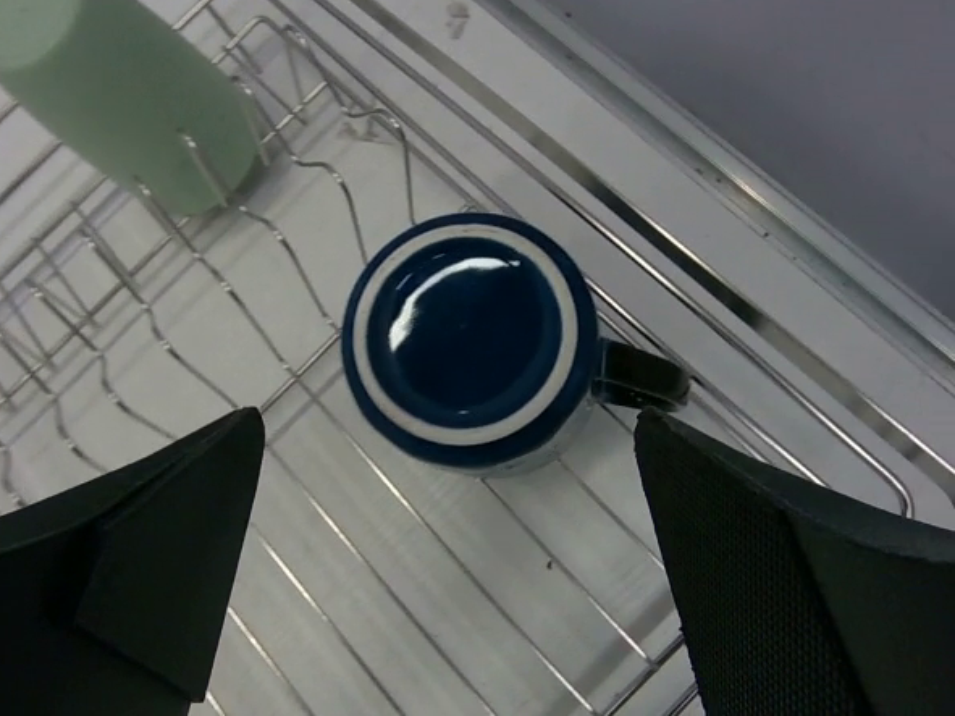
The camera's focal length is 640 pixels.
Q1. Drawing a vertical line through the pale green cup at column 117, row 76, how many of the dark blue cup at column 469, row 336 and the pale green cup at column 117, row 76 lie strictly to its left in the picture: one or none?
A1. none

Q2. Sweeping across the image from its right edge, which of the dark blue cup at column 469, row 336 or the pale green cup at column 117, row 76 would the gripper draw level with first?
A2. the dark blue cup

